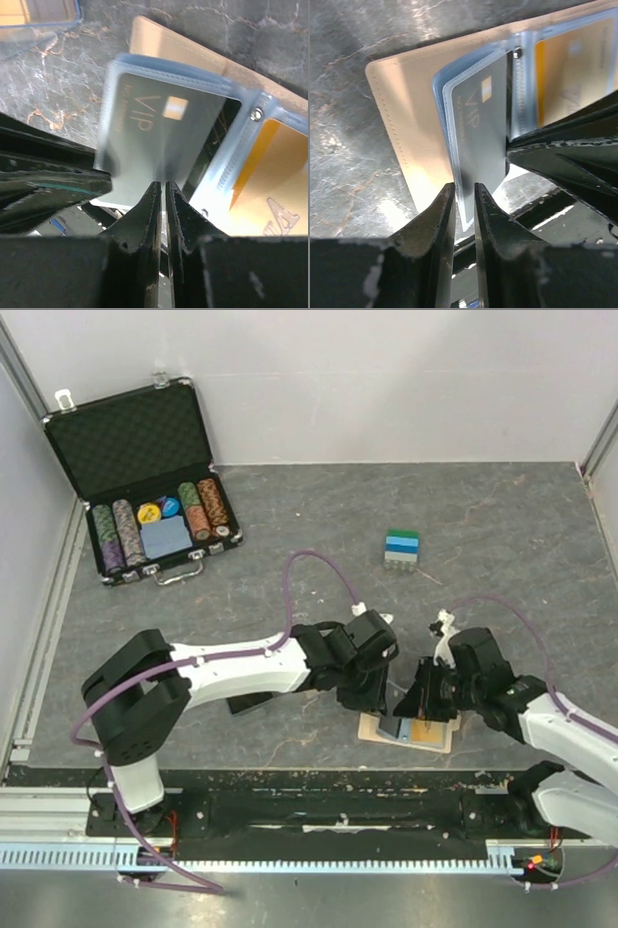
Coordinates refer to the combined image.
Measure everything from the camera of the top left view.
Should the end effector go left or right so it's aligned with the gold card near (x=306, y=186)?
Right.
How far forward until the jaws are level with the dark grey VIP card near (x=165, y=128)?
8 mm.
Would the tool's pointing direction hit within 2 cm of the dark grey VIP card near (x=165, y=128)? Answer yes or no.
No.
